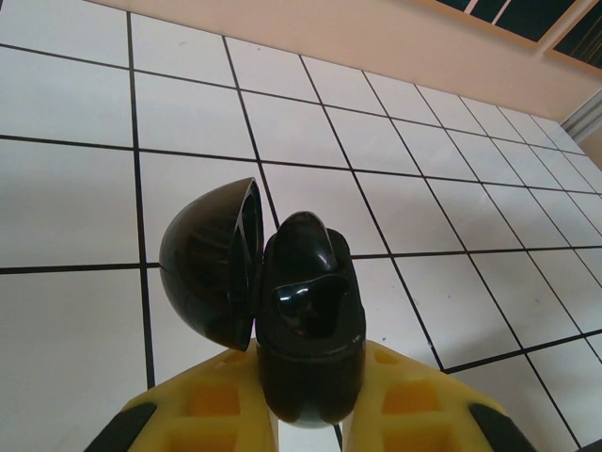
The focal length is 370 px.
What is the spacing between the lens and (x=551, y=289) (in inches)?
15.51

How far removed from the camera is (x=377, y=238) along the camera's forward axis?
1.079 ft

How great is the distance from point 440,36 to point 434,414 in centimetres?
56.2

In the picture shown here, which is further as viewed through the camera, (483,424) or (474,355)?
(474,355)

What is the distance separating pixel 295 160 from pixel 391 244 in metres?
0.116

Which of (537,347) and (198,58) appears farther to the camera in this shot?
(198,58)

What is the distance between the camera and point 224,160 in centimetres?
31.0

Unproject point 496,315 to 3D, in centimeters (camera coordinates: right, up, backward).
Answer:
(17.7, -7.9, -33.2)

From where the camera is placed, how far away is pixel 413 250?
1.112 ft

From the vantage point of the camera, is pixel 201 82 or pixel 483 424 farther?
pixel 201 82

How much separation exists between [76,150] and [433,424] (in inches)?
10.99

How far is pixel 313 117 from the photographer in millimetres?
402

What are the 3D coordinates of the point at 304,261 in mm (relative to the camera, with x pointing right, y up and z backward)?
(1, -7, -76)

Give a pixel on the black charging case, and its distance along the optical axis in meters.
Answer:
[306, 311], 0.073 meters

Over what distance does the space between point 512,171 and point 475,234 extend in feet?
0.629

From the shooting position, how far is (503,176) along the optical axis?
1.654 feet

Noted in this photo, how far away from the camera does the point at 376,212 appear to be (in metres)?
0.350

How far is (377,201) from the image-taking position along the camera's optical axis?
360mm
